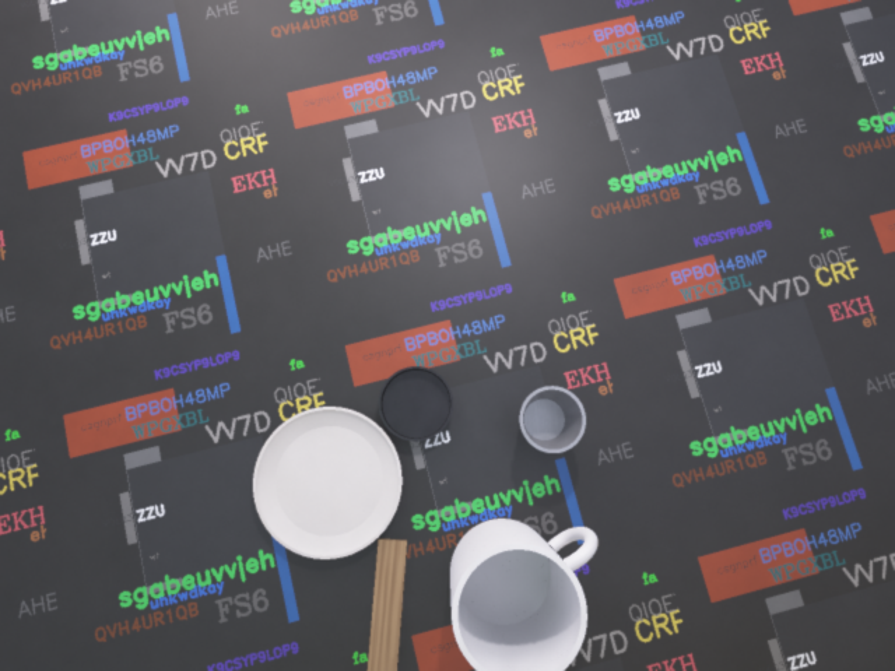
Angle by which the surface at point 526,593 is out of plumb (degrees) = 90
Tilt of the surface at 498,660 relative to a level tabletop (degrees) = 90
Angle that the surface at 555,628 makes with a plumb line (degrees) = 0
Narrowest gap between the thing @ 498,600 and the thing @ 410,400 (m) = 0.09
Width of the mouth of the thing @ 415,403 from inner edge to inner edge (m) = 0.06
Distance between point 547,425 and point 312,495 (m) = 0.22
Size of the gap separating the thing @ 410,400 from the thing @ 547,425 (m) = 0.06
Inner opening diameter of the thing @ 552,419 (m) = 0.05
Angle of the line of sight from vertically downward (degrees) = 9
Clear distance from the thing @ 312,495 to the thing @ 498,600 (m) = 0.06
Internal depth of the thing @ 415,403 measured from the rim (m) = 0.01
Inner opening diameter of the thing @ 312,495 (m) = 0.13
